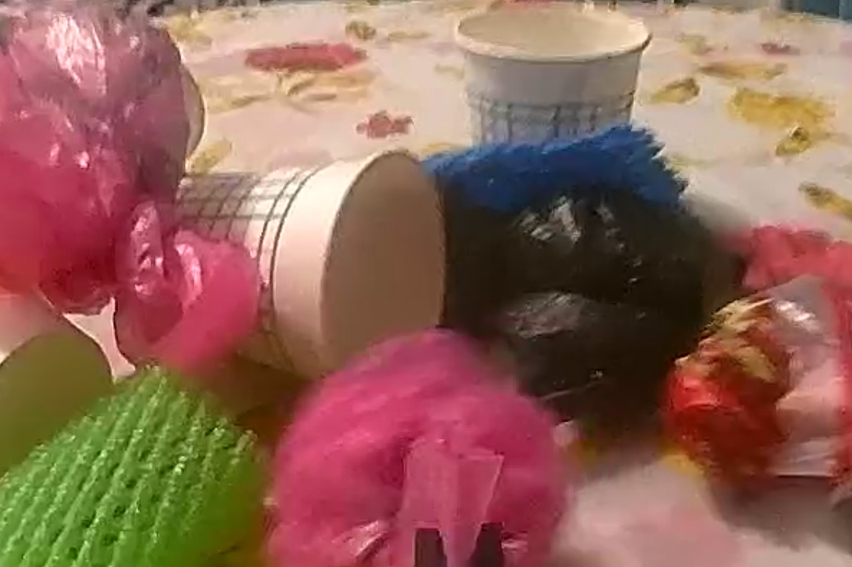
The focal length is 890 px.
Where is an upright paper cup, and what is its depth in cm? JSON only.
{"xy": [553, 89], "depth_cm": 28.6}
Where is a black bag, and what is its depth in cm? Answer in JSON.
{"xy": [589, 283], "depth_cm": 23.3}
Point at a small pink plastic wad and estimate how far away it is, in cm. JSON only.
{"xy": [417, 462], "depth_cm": 14.5}
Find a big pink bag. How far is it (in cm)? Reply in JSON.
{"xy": [43, 147], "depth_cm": 19.9}
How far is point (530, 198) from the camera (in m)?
0.252
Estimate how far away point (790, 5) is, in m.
1.255
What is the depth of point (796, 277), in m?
0.309
